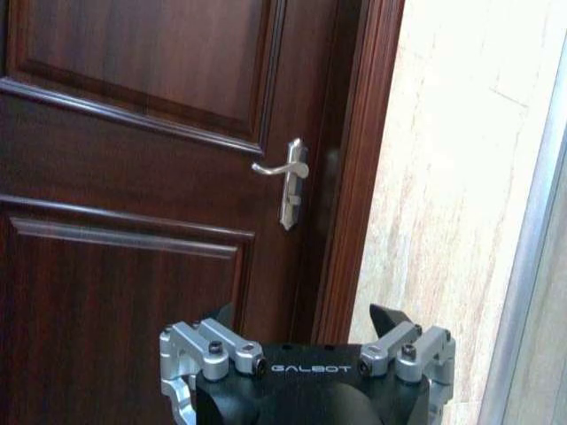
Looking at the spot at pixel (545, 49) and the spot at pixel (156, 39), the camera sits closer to the spot at pixel (156, 39).
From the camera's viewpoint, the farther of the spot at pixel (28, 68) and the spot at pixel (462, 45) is the spot at pixel (462, 45).
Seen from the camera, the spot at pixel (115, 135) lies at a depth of 48.8 cm.
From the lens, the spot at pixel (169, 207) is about 53.2 cm away.
